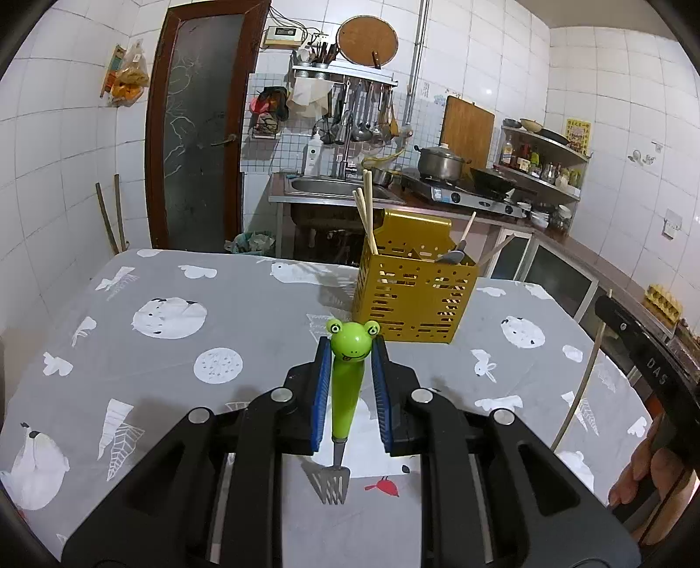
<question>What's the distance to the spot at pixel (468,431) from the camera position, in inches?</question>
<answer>2.4 inches</answer>
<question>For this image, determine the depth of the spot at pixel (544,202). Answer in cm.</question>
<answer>171.8 centimetres</answer>
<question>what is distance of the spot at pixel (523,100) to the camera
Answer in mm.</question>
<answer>1481 millimetres</answer>
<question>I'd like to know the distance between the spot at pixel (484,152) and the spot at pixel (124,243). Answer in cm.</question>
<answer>255.1 centimetres</answer>
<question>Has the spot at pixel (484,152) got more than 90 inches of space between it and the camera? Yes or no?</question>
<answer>no</answer>
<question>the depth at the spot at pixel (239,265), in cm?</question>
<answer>47.6 centimetres</answer>
